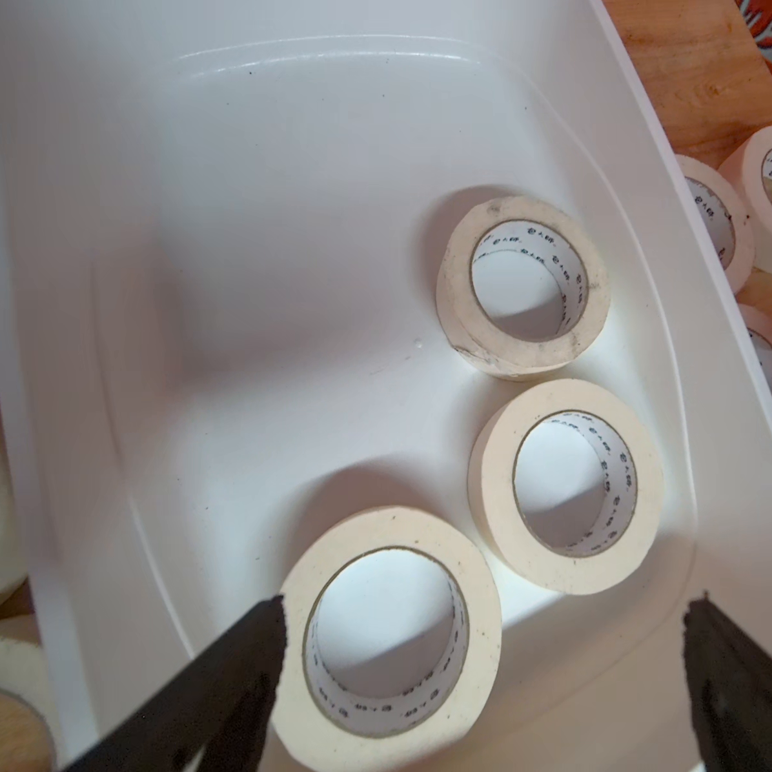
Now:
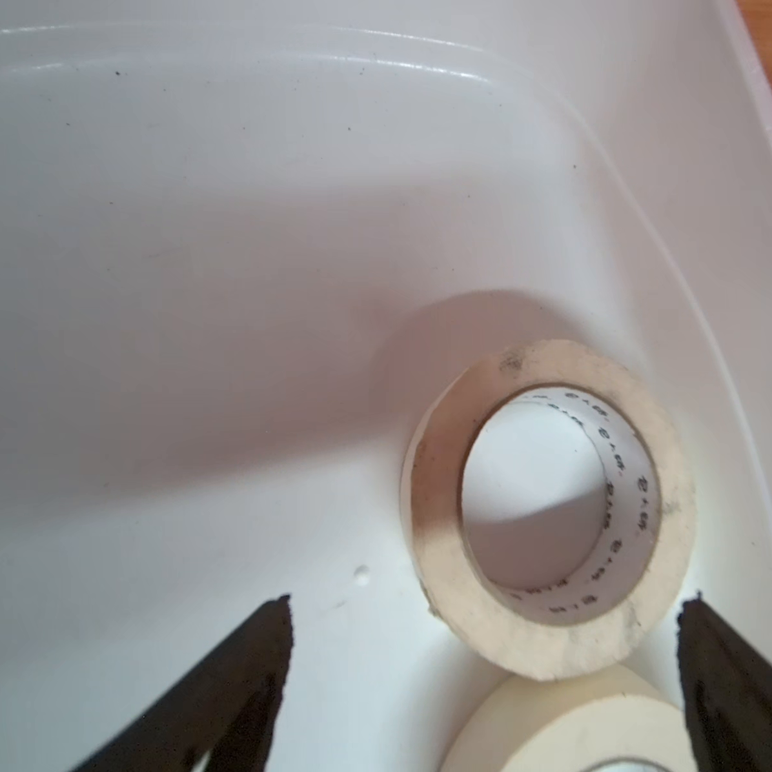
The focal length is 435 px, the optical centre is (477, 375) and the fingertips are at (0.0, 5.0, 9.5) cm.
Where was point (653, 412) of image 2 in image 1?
[580, 235]
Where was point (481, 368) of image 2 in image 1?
[475, 212]
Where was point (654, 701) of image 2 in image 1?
[591, 383]
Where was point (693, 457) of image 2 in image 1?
[607, 261]
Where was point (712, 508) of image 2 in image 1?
[621, 290]
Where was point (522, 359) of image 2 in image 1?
[499, 206]
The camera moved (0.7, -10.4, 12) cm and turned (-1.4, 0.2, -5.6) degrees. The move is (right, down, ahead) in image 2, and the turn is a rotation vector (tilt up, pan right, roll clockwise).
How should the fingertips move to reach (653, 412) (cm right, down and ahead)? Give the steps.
Match in image 1: (580, 235)
Lens distortion: small, but non-square pixels can throw off triangulation
Estimated depth ≈ 17.5 cm
Right of the camera = (x - centre x) · depth / focal length = (653 - 477) · 17.5 / 435 = 7.1 cm
Down from the camera = (y - centre y) · depth / focal length = (412 - 375) · 17.5 / 435 = 1.5 cm
Offset = (right, down, depth) - fingertips = (7.1, 1.5, 17.5) - (0.0, 5.0, 9.5) = (7.1, -3.5, 8.0) cm
If I closed now, would that point be between the fingertips? no
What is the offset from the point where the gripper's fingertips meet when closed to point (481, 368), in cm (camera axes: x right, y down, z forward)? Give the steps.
Match in image 1: (475, 212)
Lens distortion: small, but non-square pixels can throw off triangulation
Estimated depth ≈ 16.0 cm
Right of the camera = (x - centre x) · depth / focal length = (481 - 477) · 16.0 / 435 = 0.1 cm
Down from the camera = (y - centre y) · depth / focal length = (368 - 375) · 16.0 / 435 = -0.3 cm
Offset = (right, down, depth) - fingertips = (0.1, -0.3, 16.0) - (0.0, 5.0, 9.5) = (0.1, -5.3, 6.5) cm
If I closed now, would that point be between the fingertips? no
